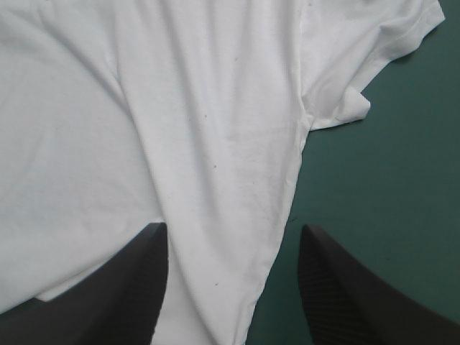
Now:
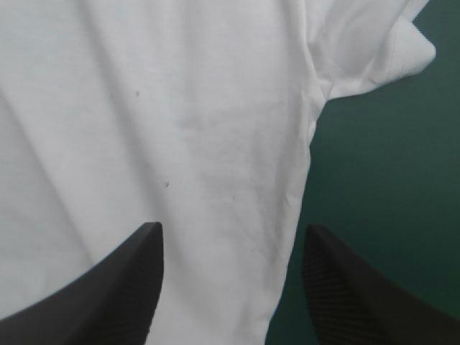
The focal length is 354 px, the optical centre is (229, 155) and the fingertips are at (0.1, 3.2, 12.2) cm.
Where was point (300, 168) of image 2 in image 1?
[295, 162]
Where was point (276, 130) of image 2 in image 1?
[282, 142]
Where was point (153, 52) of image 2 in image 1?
[217, 97]
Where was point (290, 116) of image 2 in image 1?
[290, 134]
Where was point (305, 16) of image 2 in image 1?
[300, 83]
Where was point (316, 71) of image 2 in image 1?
[305, 110]
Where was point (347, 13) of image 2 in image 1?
[322, 82]
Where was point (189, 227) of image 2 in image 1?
[225, 195]
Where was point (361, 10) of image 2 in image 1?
[329, 80]
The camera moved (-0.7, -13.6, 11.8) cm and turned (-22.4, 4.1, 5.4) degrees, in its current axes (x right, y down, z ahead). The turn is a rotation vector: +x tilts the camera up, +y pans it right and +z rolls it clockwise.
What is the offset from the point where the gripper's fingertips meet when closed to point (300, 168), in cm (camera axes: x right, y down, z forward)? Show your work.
Same point in image 1: (295, 162)
Lens distortion: small
Corrected for the turn = (295, 162) rotated by (22.4, -4.1, -5.4) degrees = (266, 12)
Parallax in y = 12 − 168 = -156 px
Pixels from centre = 12 − 155 = -143 px
Depth = (focal length × move down − pixels from centre × move ahead) ÷ parallax = (354 × (-13.6) − (-143) × 11.8) ÷ (-156) = (-4814.4 − (-1687.4)) ÷ (-156) = -3127 ÷ (-156) = 20.0 cm
Right of the camera = (x − centre x) × depth ÷ focal length = (300 − 229) × 20.0 ÷ 354 = 4.0 cm
Down from the camera = (y − centre y) × depth ÷ focal length = (168 − 155) × 20.0 ÷ 354 = 0.7 cm
From the fingertips = (right, down, depth) − fingertips = (4.0, 0.7, 20.0) − (0.1, 3.2, 12.2) = (3.9, -2.5, 7.8) cm
Is that point where the fingertips would close? no
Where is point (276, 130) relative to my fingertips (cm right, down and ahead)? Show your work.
Same point in image 1: (282, 142)
Lens distortion: small
Corrected for the turn = (282, 142) rotated by (22.4, -4.1, -5.4) degrees = (251, -10)
Parallax in y = -10 − 130 = -140 px
Pixels from centre = -10 − 155 = -165 px
Depth = (focal length × move down − pixels from centre × move ahead) ÷ parallax = (354 × (-13.6) − (-165) × 11.8) ÷ (-140) = (-4814.4 − (-1947)) ÷ (-140) = -2867.4 ÷ (-140) = 20.5 cm
Right of the camera = (x − centre x) × depth ÷ focal length = (276 − 229) × 20.5 ÷ 354 = 2.7 cm
Down from the camera = (y − centre y) × depth ÷ focal length = (130 − 155) × 20.5 ÷ 354 = -1.4 cm
From the fingertips = (right, down, depth) − fingertips = (2.7, -1.4, 20.5) − (0.1, 3.2, 12.2) = (2.6, -4.6, 8.3) cm
Is that point where the fingertips would close? no
